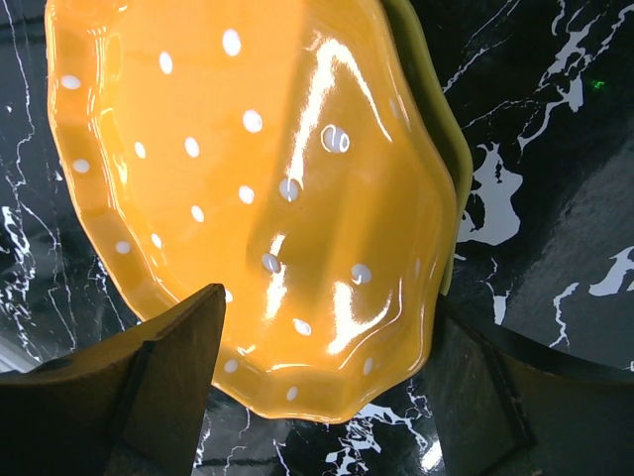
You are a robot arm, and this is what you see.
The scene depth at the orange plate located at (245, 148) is 0.15 m.
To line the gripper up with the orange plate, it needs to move 0.03 m to the left.
